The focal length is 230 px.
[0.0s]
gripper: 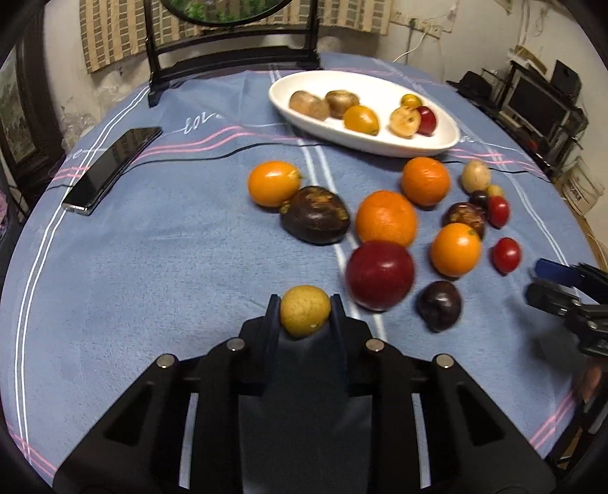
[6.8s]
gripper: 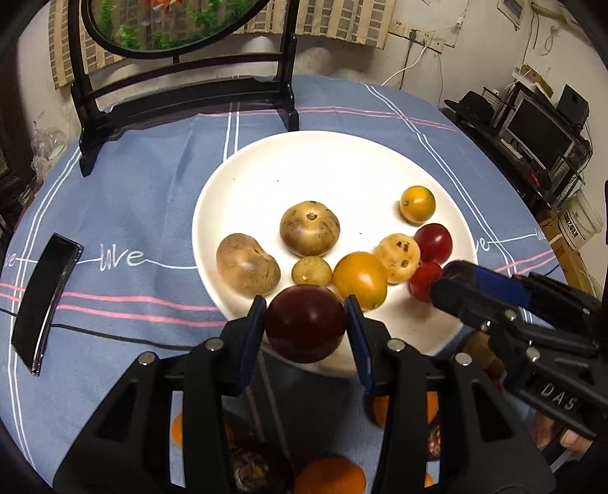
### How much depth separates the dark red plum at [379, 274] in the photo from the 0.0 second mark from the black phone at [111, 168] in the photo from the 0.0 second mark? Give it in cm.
Approximately 7.9 cm.

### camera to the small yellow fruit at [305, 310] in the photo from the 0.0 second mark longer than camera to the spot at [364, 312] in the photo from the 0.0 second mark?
no

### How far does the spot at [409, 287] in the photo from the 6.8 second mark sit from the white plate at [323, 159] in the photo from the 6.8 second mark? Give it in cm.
approx 16.4 cm

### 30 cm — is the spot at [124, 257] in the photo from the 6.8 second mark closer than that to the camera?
yes

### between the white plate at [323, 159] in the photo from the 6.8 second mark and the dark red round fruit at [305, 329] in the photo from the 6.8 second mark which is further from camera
The white plate is the more distant one.

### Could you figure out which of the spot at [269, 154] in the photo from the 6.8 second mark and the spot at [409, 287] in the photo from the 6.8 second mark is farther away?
The spot at [269, 154] in the photo from the 6.8 second mark is farther.

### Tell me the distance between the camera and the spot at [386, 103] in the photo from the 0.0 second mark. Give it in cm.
30.9 cm, roughly.

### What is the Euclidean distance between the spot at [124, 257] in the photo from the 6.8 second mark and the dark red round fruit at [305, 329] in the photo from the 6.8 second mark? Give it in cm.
Straight line: 16.1 cm.

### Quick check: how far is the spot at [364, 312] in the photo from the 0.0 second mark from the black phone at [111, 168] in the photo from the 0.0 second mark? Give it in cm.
29.2 cm or so.

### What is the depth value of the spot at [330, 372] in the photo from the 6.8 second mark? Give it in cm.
The spot at [330, 372] in the photo from the 6.8 second mark sits about 11.4 cm away.

